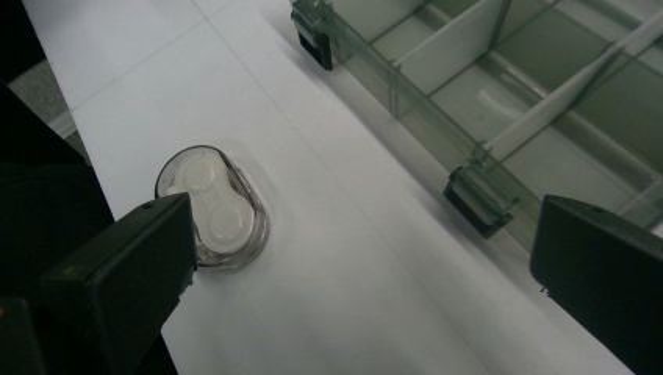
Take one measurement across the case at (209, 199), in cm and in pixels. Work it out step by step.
True span: about 6.5 cm
Opposite edges: (179, 152), (249, 263)
Span in pixels = sqrt((249 - 179)^2 + (263 - 152)^2) = 131 px
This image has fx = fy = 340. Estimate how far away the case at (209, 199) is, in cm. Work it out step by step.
Depth = focal length * true span / span in pixels = 340 * 6.5 / 131 = 16.9 cm
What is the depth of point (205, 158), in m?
0.164
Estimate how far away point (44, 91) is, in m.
0.986
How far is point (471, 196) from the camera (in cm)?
12.7
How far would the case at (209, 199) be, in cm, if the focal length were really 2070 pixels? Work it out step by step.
Depth = focal length * true span / span in pixels = 2070 * 6.5 / 131 = 102.7 cm
